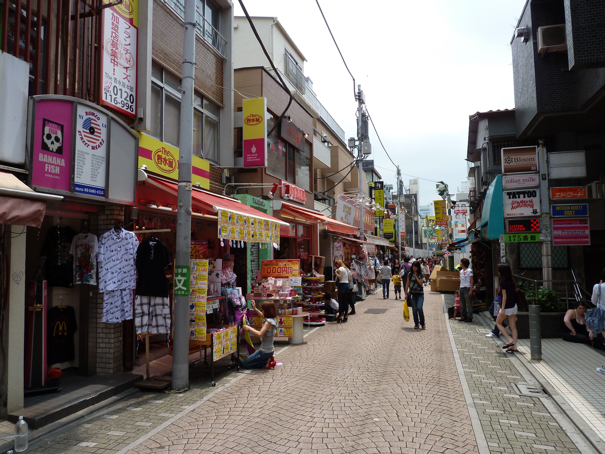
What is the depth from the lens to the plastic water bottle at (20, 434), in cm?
441.0
